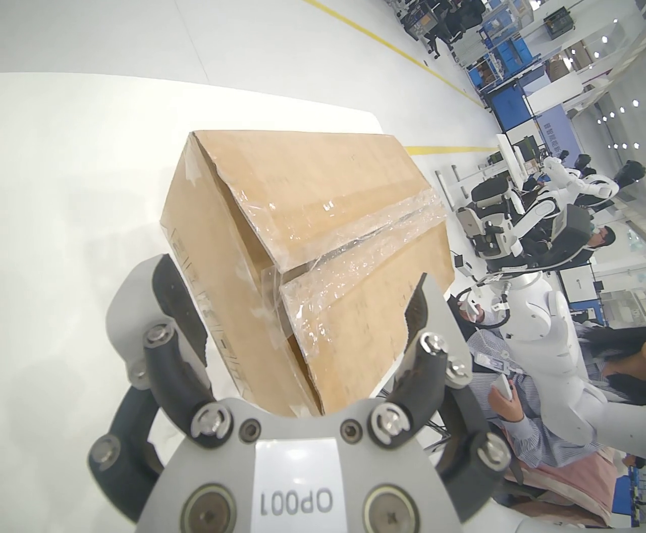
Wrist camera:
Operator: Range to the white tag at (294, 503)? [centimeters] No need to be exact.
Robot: 5 cm.
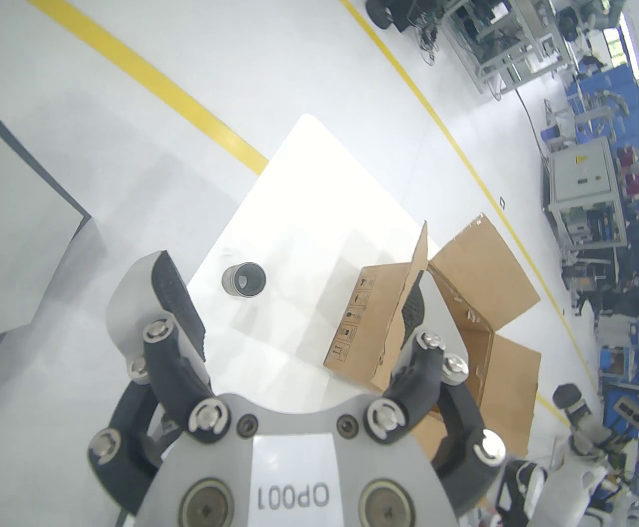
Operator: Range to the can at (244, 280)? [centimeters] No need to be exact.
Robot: 34 cm.
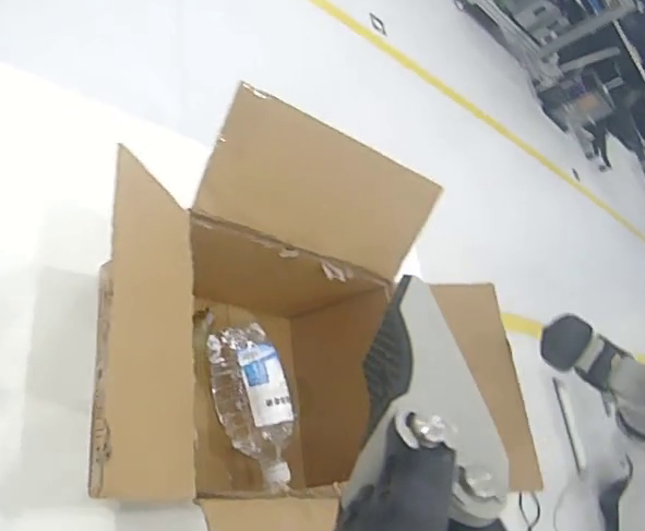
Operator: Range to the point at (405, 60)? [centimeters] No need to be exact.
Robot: 333 cm.
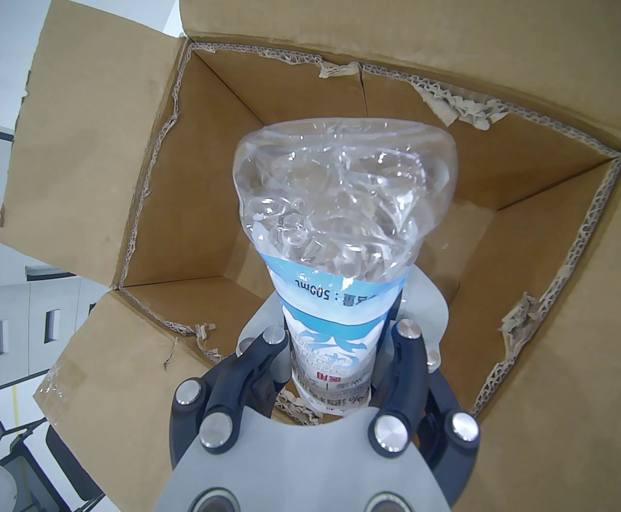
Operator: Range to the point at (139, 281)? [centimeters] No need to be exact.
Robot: 24 cm.
